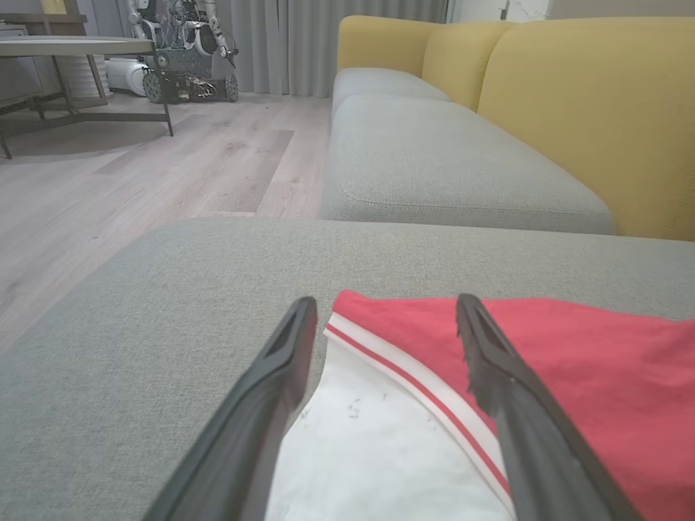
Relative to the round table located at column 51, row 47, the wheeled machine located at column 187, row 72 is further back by 139.0 cm.
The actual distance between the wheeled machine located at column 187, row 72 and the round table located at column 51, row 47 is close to 151.4 cm.
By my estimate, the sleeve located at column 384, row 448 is 19.2 cm from the camera.
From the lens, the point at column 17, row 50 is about 148.1 cm away.
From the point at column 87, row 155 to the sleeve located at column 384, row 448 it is 206.7 cm.
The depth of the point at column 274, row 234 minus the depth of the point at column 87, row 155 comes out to -132.9 cm.
